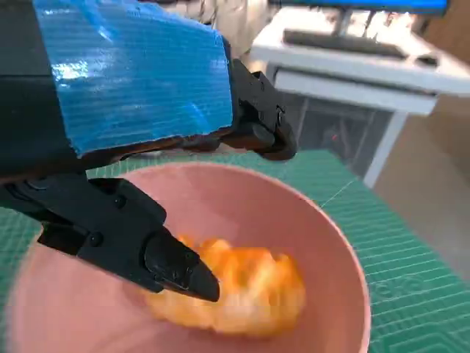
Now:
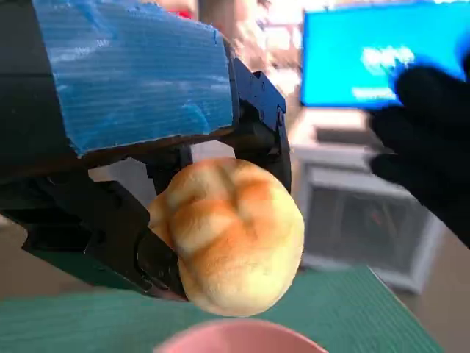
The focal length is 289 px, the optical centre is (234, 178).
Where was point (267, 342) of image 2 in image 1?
[231, 188]
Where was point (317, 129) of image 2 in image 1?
[290, 33]
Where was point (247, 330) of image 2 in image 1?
[210, 176]
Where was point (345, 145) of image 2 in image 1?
[317, 49]
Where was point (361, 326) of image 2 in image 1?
[322, 197]
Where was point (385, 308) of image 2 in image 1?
[345, 184]
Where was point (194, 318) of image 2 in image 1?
hidden
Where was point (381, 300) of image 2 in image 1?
[342, 178]
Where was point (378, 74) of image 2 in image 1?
out of view
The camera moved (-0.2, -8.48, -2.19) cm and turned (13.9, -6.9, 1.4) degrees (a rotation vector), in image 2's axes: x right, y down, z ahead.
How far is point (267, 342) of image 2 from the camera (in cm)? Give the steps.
In image 1: (231, 188)
Lens distortion: small
With the camera's turn undone = (231, 188) rotated by (-13.9, 6.9, -1.4) degrees = (268, 260)
Parallax in y = 260 - 342 = -82 px
Pixels from centre = 260 - 178 = 82 px
Depth = (focal length · move down - pixels from centre · move ahead) / parallax = (289 · (-8.48) - 82 · (-2.19)) / (-82) = (-2450.72 - (-179.58)) / (-82) = -2271.14 / (-82) = 27.7 cm
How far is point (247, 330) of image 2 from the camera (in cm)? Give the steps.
In image 1: (210, 176)
Lens distortion: small
With the camera's turn undone = (210, 176) rotated by (-13.9, 6.9, -1.4) degrees = (246, 248)
Parallax in y = 248 - 330 = -82 px
Pixels from centre = 248 - 178 = 70 px
Depth = (focal length · move down - pixels from centre · move ahead) / parallax = (289 · (-8.48) - 70 · (-2.19)) / (-82) = (-2450.72 - (-153.3)) / (-82) = -2297.42 / (-82) = 28.0 cm
